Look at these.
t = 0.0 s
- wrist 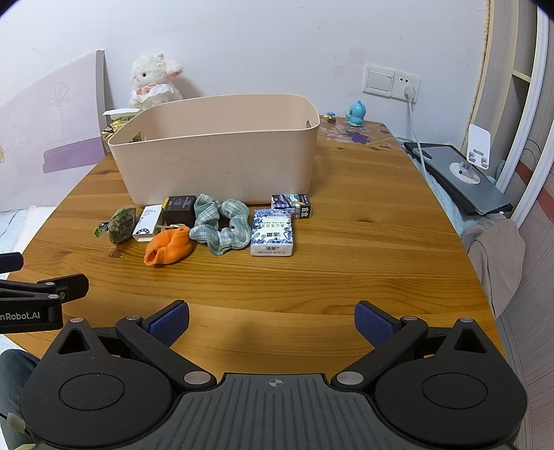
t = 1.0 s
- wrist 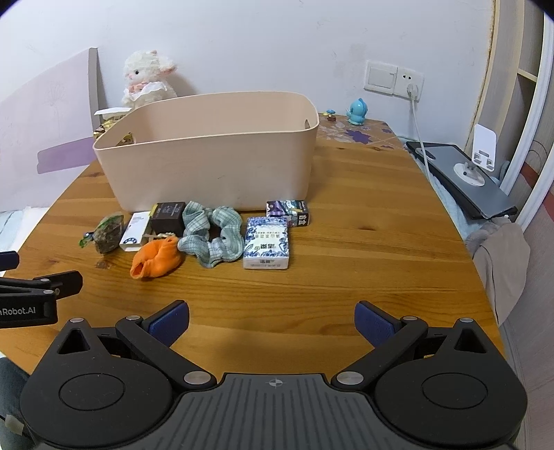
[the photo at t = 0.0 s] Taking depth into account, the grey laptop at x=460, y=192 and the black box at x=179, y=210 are 588 millimeters apart.
